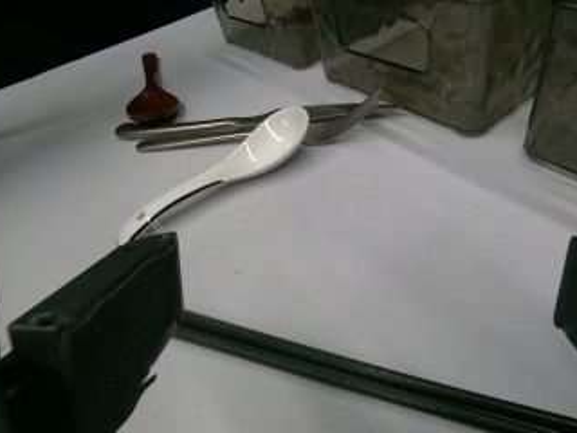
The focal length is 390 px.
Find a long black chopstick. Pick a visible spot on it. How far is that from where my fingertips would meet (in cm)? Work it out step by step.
Where the fingertips would meet: pixel (359, 239), depth ≈ 11.2 cm
Long black chopstick: pixel (491, 414), depth ≈ 12.7 cm
Forward = object depth − fingertip depth = 12.7 − 11.2 = 1.5 cm
Right of the fingertips ≈ 4.4 cm
Down from the fingertips ≈ 5.8 cm
Distance = √(forward² + right² + down²) = √(1.5² + 4.4² + 5.8²) = 7.4 cm
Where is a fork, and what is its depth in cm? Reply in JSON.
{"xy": [323, 132], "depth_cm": 26.0}
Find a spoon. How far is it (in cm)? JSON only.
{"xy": [271, 143], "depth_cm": 24.3}
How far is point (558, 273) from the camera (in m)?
0.16
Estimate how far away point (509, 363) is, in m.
0.14
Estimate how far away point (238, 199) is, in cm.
23.4
